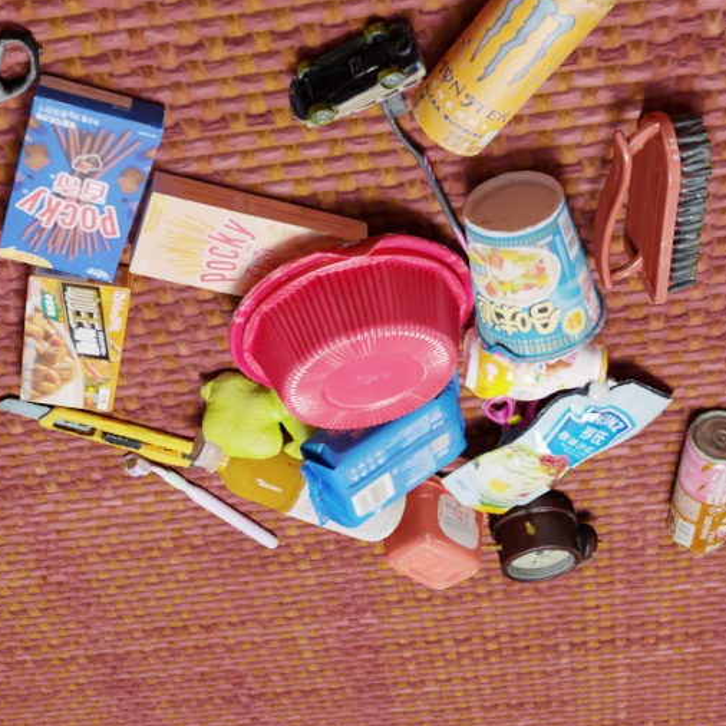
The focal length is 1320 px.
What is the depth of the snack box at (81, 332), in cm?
102.7
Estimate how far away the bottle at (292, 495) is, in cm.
113.8
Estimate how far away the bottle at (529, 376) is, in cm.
102.5
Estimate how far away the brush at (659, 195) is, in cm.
90.0
